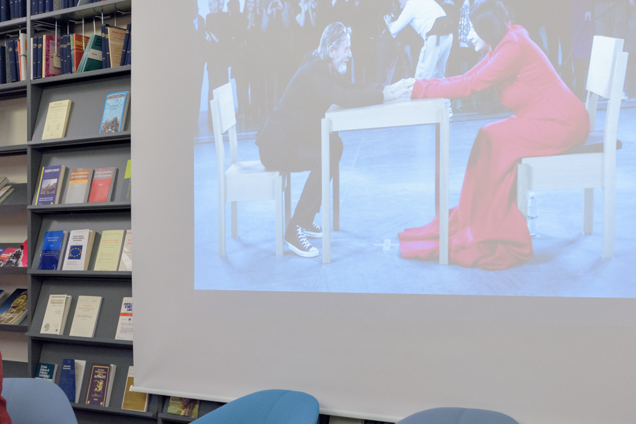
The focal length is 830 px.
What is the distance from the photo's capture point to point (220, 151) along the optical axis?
410 centimetres

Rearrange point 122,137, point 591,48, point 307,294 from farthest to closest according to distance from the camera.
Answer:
point 122,137 > point 307,294 > point 591,48

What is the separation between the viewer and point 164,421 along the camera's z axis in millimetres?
4291

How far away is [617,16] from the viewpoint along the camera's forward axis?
3.11m

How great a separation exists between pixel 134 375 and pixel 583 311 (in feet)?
7.74

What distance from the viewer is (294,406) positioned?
11.7 feet

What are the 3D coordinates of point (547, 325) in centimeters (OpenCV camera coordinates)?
(89, 44, 320)

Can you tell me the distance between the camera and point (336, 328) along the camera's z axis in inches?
145

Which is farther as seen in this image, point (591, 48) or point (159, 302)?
point (159, 302)

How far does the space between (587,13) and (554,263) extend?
959 mm

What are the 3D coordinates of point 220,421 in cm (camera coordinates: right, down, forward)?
(-43, 92, 366)

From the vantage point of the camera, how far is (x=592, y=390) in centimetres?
312

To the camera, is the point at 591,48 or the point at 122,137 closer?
the point at 591,48

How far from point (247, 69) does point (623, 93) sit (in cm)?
177

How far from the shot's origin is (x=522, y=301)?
10.7ft

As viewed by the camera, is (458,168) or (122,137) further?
(122,137)

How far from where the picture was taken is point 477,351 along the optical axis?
11.0 feet

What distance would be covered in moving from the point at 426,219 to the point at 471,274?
30 centimetres

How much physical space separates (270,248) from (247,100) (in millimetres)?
732

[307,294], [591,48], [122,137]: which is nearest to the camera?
[591,48]

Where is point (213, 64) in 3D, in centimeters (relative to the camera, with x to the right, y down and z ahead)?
(-52, -73, 415)

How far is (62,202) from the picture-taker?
4758mm

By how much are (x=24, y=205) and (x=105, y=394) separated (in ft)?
4.08
